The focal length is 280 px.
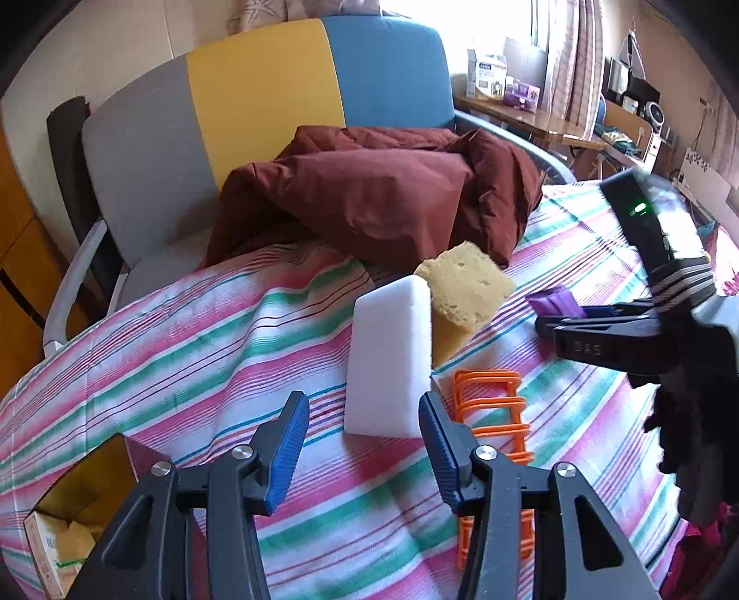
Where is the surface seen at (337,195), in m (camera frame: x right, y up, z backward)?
(-0.021, 0.108, -0.232)

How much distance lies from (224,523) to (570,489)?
0.09m

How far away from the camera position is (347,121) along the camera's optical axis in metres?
0.65

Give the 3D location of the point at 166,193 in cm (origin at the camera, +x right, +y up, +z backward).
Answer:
(-54.4, 34.3, -58.6)

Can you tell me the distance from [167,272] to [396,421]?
0.73m

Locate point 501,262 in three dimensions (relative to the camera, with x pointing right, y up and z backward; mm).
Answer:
(141, 54, -253)

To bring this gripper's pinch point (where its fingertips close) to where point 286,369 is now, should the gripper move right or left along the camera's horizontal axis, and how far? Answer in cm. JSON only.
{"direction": "left", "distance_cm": 5.7}

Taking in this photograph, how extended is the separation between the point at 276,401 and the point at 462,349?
0.481 feet

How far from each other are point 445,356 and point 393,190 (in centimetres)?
14.4

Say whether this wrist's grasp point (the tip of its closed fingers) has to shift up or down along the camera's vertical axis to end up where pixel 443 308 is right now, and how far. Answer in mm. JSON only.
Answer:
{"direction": "up", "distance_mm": 40}

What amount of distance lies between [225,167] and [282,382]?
691 mm

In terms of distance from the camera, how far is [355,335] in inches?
7.69

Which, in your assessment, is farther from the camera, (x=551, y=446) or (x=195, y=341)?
(x=195, y=341)

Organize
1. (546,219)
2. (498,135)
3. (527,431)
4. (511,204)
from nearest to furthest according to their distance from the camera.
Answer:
(527,431) < (511,204) < (546,219) < (498,135)

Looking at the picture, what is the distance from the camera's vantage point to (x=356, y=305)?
0.671ft

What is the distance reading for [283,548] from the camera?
0.12 metres

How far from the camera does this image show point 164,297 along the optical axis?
264 millimetres

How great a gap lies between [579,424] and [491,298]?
0.424 feet

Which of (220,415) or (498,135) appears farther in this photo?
(498,135)

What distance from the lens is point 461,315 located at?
0.556 feet

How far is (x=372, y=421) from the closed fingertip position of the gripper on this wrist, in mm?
42

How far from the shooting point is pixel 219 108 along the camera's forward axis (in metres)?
0.50

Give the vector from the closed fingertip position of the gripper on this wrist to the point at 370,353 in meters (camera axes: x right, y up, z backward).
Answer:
(0.006, 0.011, -0.047)

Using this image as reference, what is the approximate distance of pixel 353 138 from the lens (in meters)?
0.50

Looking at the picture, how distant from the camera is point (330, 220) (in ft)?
0.78

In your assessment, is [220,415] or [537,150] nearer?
[220,415]

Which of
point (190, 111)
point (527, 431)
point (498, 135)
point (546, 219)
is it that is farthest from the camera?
point (498, 135)
